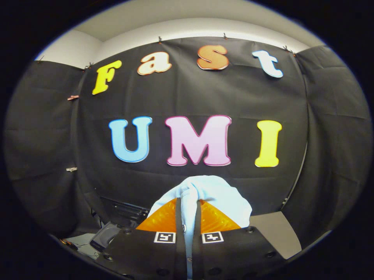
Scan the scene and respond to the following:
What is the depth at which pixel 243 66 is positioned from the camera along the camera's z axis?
613mm

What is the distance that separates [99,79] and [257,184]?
4.915 ft

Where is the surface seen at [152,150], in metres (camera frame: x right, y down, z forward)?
(-0.200, 0.068, 0.728)

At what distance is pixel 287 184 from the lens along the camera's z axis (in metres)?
0.599

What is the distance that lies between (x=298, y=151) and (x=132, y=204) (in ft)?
3.967

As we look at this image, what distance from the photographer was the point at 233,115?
25.73 inches

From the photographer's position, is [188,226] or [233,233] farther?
[188,226]

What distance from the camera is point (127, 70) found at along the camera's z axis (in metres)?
0.739

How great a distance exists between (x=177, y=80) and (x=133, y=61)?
1.476ft

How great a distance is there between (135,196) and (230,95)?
94.6 centimetres

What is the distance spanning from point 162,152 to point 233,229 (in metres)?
0.677

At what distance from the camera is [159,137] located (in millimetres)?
719

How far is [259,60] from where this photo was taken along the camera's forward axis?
1.919ft

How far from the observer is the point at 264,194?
2.066ft

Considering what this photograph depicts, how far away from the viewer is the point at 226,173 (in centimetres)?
66.9

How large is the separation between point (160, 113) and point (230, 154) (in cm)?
47.6

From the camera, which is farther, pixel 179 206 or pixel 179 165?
pixel 179 165

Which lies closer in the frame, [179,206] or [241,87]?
[179,206]

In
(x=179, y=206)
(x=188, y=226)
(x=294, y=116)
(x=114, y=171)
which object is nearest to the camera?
(x=188, y=226)

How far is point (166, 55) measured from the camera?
0.691 metres

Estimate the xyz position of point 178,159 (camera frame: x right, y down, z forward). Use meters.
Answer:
(-0.045, 0.126, 0.707)

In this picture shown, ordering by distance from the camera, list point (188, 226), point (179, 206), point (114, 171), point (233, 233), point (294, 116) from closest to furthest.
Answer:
1. point (233, 233)
2. point (188, 226)
3. point (179, 206)
4. point (294, 116)
5. point (114, 171)

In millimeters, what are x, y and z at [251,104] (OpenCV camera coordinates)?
(361, -232, 630)
